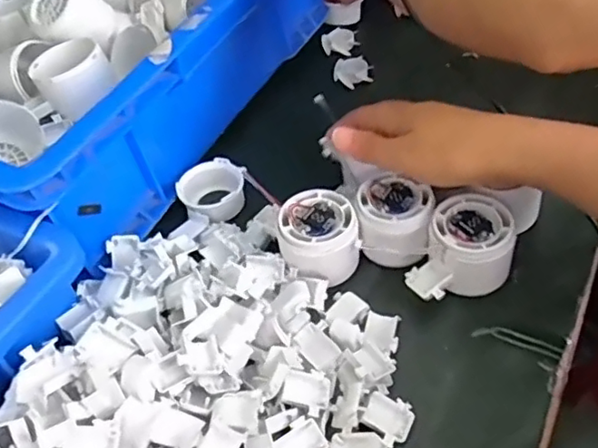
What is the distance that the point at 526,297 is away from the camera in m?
0.426

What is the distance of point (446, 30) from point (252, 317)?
23.3cm

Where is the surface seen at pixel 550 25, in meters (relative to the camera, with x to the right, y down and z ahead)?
(0.145, -0.114, 0.337)

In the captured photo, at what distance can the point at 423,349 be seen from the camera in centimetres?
40.0

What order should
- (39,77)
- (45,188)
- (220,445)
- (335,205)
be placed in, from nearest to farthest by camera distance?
(220,445)
(45,188)
(335,205)
(39,77)

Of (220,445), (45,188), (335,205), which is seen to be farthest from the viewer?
(335,205)

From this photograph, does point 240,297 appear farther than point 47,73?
No

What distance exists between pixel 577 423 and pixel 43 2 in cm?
100.1

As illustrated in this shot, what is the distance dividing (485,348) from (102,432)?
241 mm

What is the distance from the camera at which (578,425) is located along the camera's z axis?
1.005 meters

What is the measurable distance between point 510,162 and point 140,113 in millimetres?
265

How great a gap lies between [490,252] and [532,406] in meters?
0.100

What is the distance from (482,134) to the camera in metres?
0.385

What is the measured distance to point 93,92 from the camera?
493 millimetres

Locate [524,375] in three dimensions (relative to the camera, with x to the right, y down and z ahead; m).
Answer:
(0.145, 0.098, 0.379)

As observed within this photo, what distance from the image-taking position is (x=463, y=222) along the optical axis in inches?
16.02

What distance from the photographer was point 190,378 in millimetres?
356

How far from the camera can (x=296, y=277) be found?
43.0 cm

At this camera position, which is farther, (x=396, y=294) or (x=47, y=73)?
(x=47, y=73)

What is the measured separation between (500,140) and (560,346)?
0.143 m

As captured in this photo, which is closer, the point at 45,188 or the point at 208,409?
the point at 208,409

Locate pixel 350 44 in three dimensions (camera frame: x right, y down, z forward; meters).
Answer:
(0.057, -0.196, 0.654)

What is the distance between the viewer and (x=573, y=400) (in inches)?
39.89
